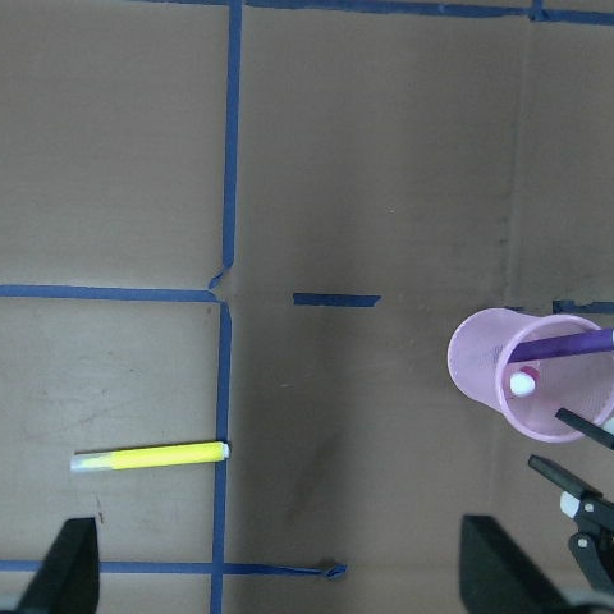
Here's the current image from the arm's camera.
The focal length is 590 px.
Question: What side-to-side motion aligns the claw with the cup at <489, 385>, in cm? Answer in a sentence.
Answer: The horizontal offset in the image from the tool tip to the cup at <489, 385> is 16.7 cm right.

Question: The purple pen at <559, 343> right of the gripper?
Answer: Yes

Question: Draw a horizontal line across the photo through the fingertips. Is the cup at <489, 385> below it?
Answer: No.

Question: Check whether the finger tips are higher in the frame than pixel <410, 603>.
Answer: Yes.

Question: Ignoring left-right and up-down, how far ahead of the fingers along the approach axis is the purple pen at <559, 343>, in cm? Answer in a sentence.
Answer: In the pointing direction, the distance still to close between the jaws and the purple pen at <559, 343> is 25.6 cm.

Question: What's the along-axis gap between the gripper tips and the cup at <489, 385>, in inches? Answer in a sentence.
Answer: Looking down the gripper's axis, the fingertips are behind the cup at <489, 385> by 10.1 in.

